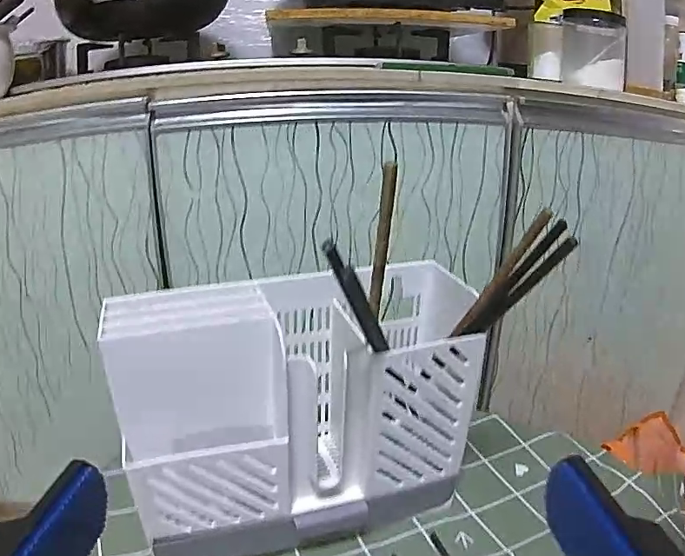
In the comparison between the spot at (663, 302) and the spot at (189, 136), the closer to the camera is the spot at (189, 136).
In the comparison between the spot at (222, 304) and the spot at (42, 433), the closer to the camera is the spot at (222, 304).
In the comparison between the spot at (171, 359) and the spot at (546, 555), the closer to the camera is the spot at (171, 359).
